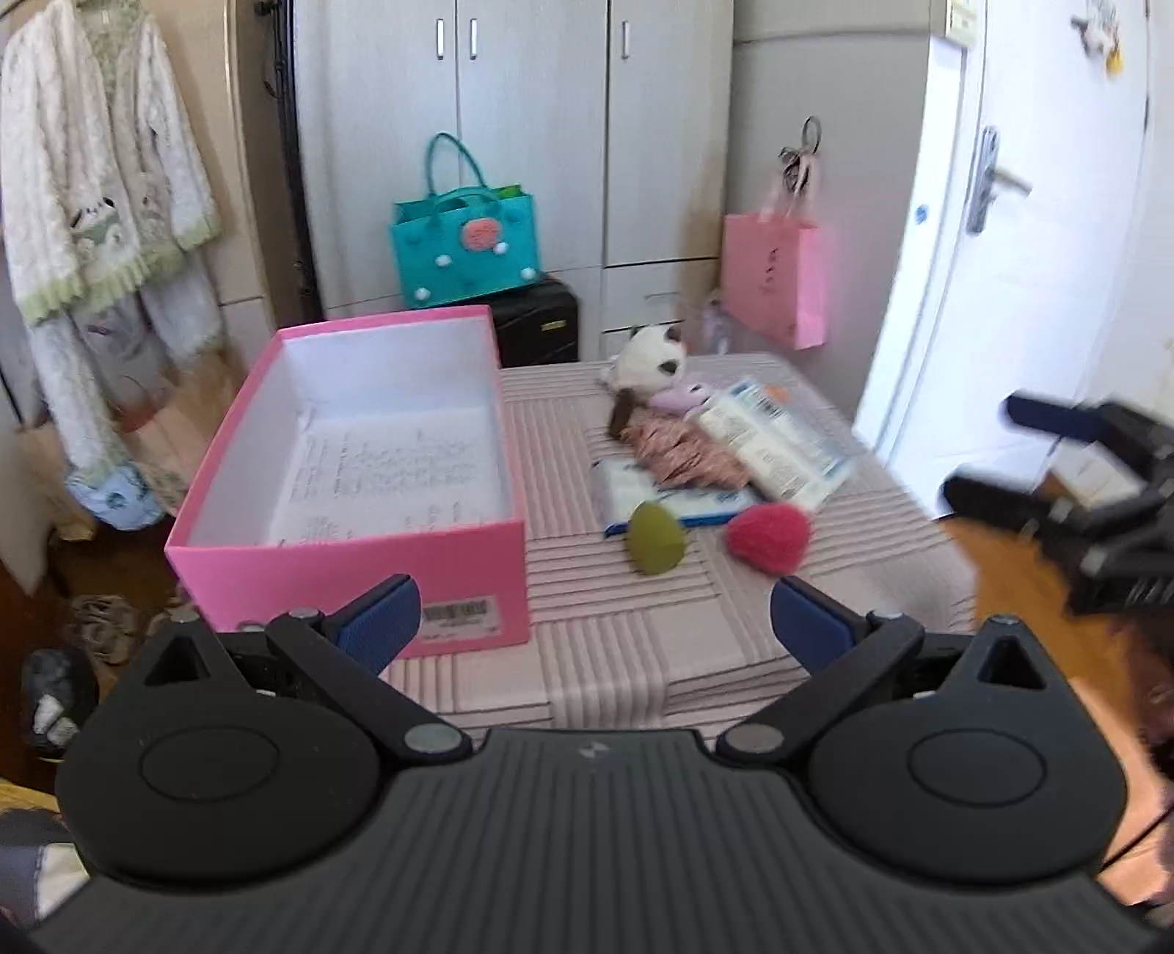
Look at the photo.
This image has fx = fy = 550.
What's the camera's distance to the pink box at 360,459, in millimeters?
468 mm.
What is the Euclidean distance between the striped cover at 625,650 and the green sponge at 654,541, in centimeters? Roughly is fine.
8 cm.
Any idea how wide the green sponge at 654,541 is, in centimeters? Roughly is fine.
5 cm.
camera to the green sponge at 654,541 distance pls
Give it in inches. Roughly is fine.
15 in.
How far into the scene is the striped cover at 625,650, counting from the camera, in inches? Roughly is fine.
13 in.
